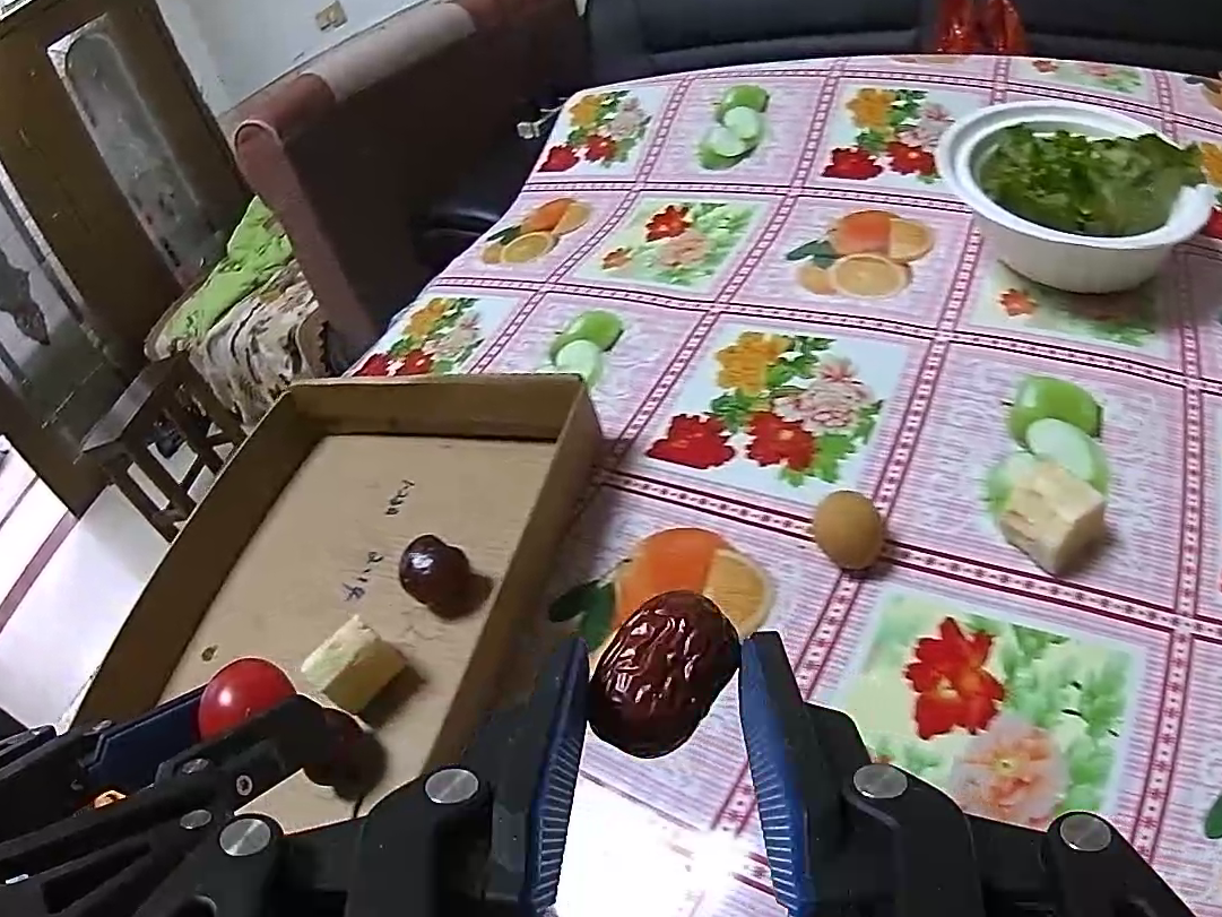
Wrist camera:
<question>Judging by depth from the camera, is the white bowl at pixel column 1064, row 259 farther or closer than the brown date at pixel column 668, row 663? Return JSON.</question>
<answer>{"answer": "farther"}</answer>
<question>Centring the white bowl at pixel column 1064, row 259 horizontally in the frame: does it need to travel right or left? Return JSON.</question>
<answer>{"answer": "left"}</answer>
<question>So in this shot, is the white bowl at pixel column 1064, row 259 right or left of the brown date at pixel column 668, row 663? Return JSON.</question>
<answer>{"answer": "right"}</answer>
